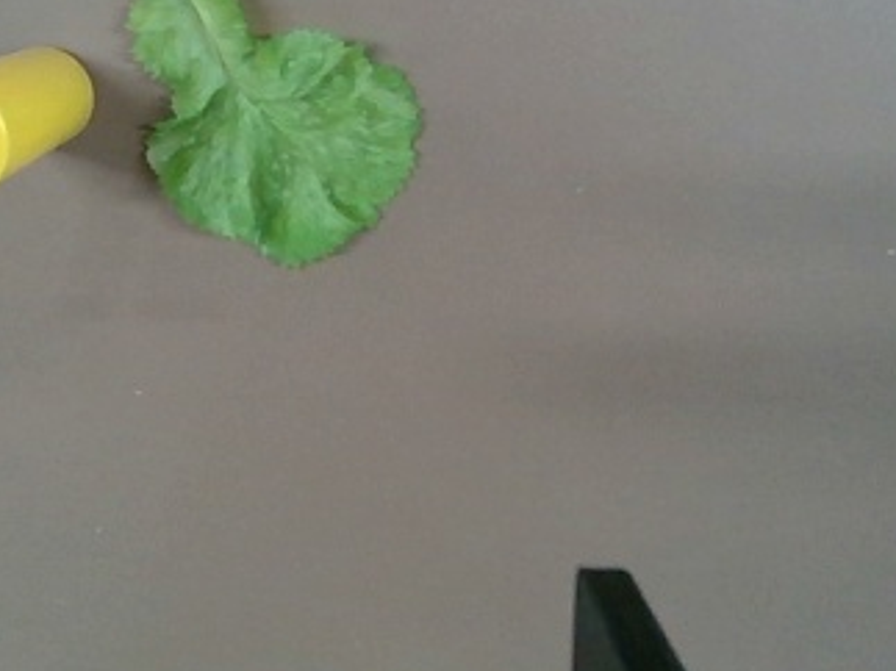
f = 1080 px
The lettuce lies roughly 0.357 m from the fingertips.
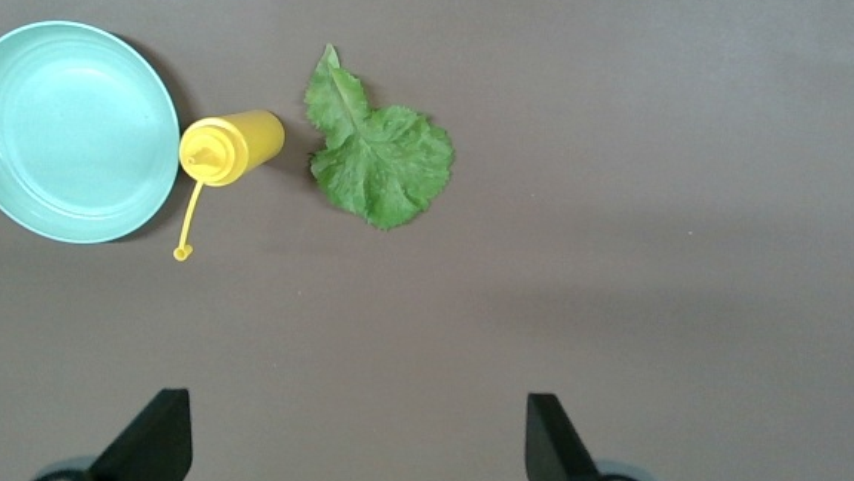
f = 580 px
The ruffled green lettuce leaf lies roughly 0.373 m from the fingertips.
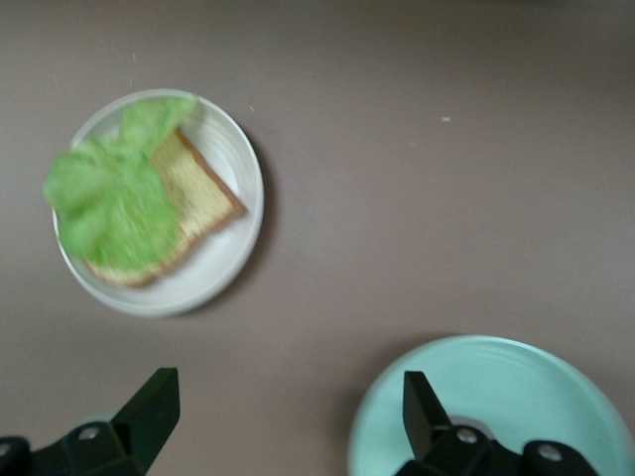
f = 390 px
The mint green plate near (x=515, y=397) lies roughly 0.226 m from the fingertips.
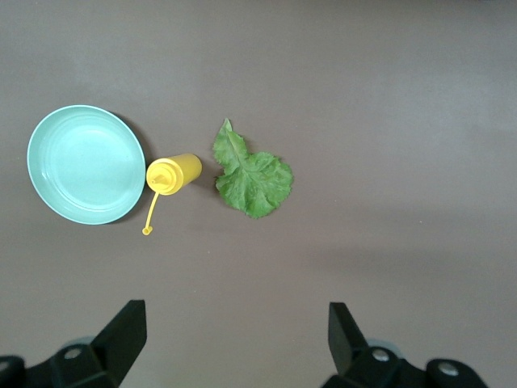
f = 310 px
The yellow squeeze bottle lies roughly 0.263 m from the fingertips.
